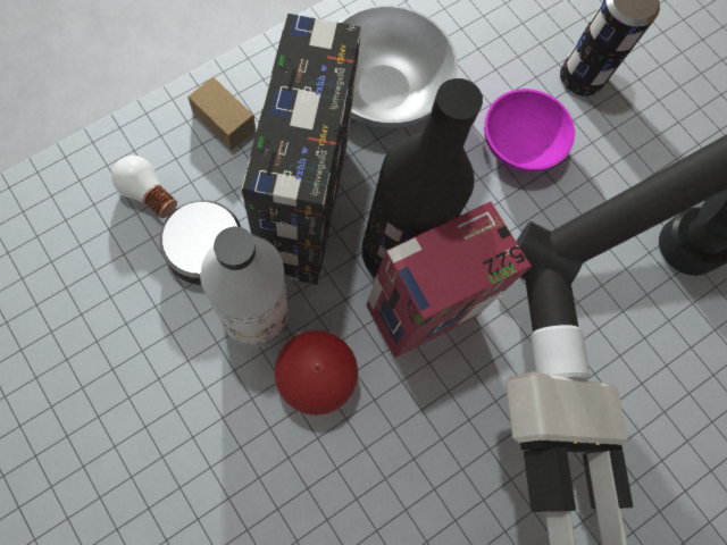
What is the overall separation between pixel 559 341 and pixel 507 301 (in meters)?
0.125

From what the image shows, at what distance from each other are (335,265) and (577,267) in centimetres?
24.1

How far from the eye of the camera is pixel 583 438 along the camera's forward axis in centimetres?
56.5

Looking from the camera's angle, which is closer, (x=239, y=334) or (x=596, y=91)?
(x=239, y=334)

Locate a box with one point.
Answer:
(443, 278)

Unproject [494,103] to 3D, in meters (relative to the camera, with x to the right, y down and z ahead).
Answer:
(0.143, -0.185, 0.735)

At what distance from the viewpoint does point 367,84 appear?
0.767 meters

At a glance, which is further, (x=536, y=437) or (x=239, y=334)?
(x=239, y=334)

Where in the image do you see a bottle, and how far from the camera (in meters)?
[245,286], 0.505 meters

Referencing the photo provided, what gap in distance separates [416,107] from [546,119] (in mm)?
147

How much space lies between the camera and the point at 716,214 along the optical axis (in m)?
0.637

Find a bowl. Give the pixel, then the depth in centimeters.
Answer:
(399,65), 77.8 centimeters

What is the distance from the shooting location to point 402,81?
0.773 metres

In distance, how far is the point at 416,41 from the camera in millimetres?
767

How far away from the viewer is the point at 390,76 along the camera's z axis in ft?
2.536

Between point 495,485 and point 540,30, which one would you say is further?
point 540,30

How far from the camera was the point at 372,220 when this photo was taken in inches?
23.89

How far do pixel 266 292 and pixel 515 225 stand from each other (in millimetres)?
329

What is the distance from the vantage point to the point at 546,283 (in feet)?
1.998

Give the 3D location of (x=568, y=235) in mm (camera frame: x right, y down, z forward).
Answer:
(183, -33, 607)
